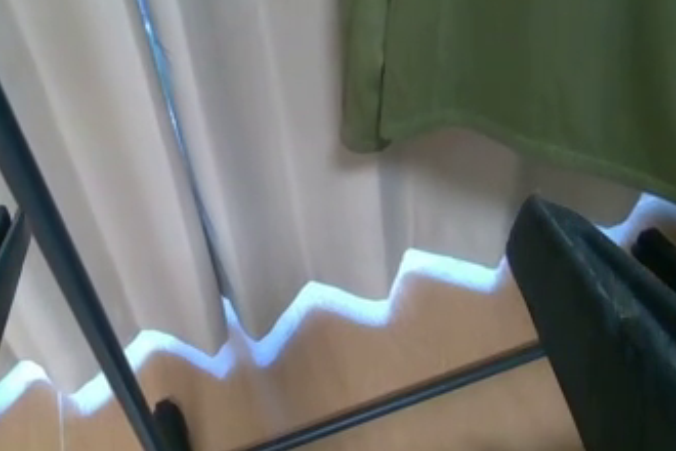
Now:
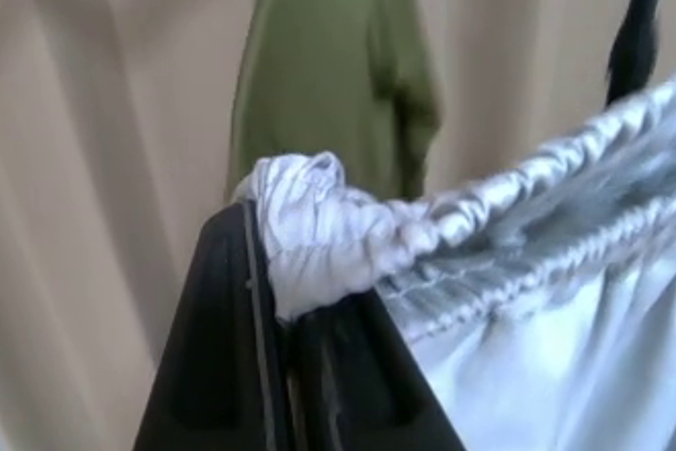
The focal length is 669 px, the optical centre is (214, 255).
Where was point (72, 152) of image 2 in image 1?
out of view
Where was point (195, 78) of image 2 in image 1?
out of view
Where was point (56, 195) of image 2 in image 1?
out of view
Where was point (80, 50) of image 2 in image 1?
out of view
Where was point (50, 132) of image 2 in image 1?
out of view
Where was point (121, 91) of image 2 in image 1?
out of view
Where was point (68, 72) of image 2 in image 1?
out of view
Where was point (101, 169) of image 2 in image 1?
out of view
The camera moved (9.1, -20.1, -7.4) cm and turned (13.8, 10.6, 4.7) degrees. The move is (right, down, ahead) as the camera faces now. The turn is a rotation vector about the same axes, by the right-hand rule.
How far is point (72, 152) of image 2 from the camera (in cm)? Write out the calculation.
In image 1: out of view, so can't triangulate
Estimated depth ~ 58.3 cm
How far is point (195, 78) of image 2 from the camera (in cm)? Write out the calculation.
In image 1: out of view, so can't triangulate
Estimated depth ~ 59.5 cm
